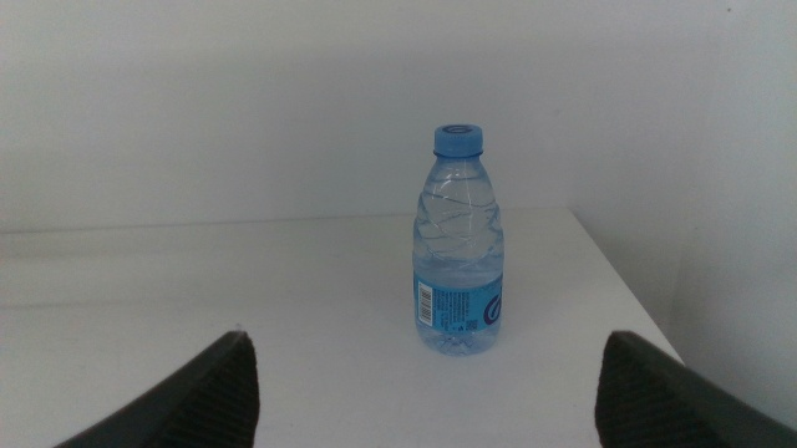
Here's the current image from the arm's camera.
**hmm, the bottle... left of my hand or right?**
Right.

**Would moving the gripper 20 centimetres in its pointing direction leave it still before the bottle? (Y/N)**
Y.

